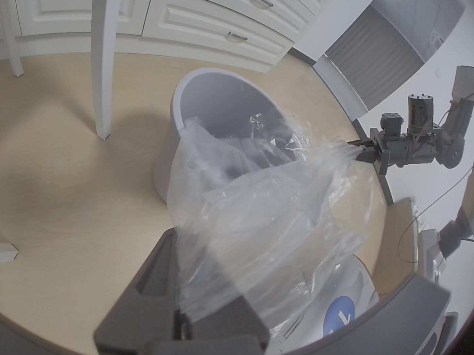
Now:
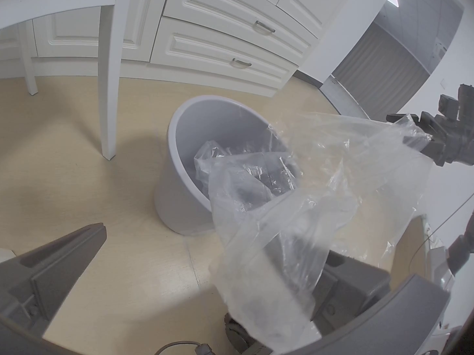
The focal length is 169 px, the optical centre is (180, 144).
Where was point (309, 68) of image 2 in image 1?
[304, 45]
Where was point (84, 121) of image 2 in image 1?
[74, 100]
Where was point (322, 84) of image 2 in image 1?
[315, 63]
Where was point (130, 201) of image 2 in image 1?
[129, 181]
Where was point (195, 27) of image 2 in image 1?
out of view
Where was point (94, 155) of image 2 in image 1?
[88, 135]
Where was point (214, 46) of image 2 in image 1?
[210, 19]
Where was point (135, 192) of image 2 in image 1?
[133, 171]
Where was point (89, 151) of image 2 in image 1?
[82, 131]
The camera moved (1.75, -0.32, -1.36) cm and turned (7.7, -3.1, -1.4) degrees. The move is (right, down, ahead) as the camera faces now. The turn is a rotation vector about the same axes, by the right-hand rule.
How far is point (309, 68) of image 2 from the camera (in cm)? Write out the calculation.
In image 1: (304, 45)
Lens distortion: too large to triangulate
Depth by eye: about 156.0 cm
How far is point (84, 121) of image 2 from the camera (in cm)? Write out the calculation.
In image 1: (74, 100)
Lens distortion: too large to triangulate
Depth by eye: about 45.0 cm
